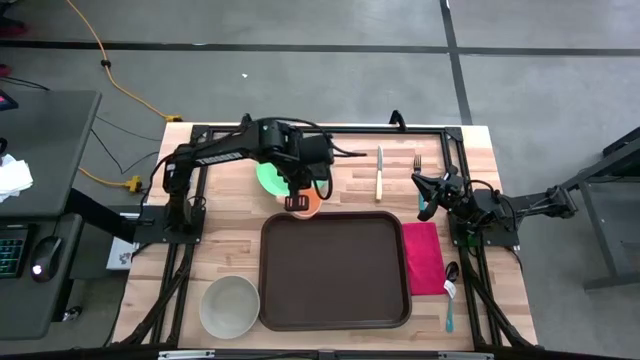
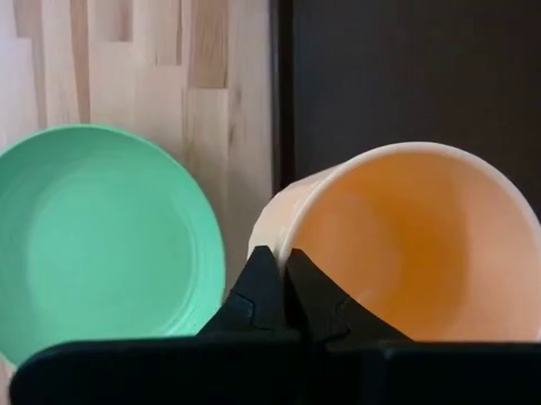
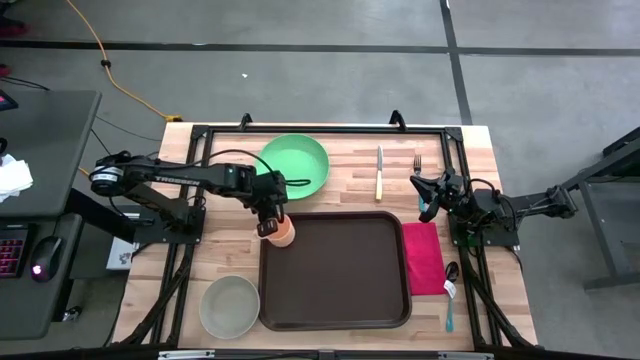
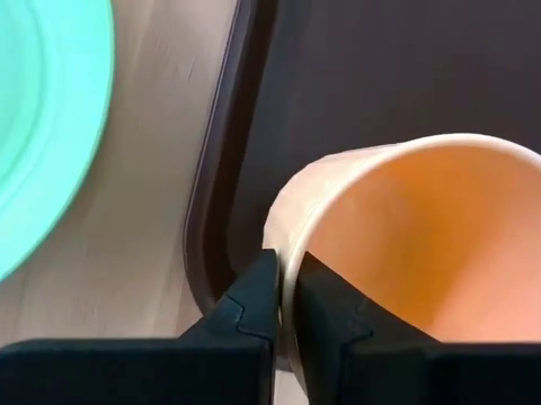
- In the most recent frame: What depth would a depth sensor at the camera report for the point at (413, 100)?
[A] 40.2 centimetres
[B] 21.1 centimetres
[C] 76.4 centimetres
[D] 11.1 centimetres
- B
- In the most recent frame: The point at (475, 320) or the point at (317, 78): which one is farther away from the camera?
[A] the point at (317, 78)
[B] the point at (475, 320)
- A
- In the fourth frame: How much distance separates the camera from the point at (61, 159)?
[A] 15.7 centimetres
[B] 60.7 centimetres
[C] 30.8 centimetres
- A
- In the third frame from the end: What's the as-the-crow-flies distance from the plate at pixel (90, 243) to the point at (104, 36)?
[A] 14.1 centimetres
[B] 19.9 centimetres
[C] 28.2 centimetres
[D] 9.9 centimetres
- B
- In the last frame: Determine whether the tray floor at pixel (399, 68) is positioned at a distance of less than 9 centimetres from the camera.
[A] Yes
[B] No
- B
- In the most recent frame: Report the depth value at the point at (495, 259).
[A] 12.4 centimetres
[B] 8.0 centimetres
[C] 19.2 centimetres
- A
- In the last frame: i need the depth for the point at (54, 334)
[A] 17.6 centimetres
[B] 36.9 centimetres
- A
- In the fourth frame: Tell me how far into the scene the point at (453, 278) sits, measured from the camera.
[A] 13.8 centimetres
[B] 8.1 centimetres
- A
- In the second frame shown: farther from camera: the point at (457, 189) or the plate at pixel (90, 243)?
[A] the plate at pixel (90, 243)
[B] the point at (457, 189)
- A
